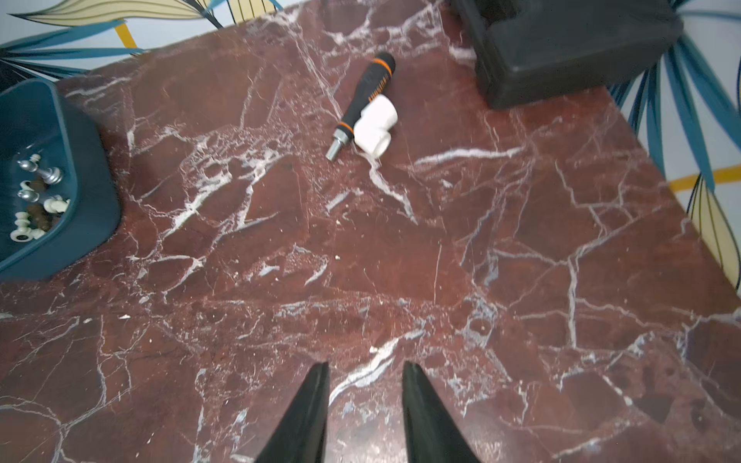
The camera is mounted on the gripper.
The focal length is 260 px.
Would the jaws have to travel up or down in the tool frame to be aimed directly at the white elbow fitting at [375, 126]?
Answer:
Up
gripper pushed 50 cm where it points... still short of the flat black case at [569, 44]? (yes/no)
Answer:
No
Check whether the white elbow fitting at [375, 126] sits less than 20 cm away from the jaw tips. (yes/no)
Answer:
No
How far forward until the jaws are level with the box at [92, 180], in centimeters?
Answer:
24.7 cm
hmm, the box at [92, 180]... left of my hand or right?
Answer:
Left
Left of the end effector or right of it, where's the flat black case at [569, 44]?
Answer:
Right
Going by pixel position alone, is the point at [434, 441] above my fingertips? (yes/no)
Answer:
No
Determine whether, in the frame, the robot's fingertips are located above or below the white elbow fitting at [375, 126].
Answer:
Below
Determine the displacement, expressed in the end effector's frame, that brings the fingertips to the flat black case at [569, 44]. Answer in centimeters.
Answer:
Right by 21.4 cm, up by 12.6 cm and forward by 26.3 cm
